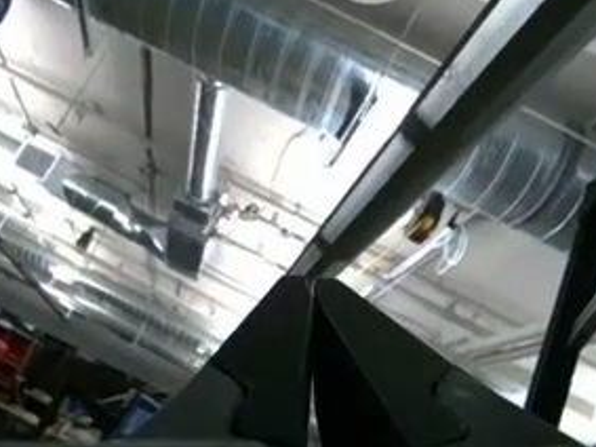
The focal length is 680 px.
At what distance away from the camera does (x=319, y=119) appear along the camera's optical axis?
2.71 m

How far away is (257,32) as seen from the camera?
8.275 feet

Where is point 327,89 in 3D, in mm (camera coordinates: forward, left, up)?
(2588, -108, 510)

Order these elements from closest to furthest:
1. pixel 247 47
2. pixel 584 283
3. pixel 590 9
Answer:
pixel 584 283
pixel 590 9
pixel 247 47

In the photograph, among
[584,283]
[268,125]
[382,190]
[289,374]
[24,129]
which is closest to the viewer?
[289,374]

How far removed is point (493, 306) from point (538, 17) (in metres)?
3.33

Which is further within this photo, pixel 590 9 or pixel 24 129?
pixel 24 129

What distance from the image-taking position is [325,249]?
2.95 meters

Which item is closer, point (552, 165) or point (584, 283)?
point (584, 283)

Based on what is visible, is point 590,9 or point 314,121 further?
point 314,121

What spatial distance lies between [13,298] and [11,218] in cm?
64.3

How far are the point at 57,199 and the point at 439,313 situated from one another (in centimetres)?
300.0

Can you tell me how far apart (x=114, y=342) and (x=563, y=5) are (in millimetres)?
4576

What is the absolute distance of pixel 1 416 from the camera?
4716 mm

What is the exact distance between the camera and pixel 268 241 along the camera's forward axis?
472.8cm

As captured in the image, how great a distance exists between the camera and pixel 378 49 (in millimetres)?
2521

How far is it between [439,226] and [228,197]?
1517mm

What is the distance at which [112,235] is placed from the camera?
17.898 ft

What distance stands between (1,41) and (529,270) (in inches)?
136.36

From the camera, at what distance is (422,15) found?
7.978 ft

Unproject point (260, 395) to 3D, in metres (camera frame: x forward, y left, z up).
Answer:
(0.068, 0.004, -0.017)

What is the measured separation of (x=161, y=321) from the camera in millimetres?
5365

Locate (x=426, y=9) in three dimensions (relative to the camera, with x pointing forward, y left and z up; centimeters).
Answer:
(239.6, -44.9, 75.3)
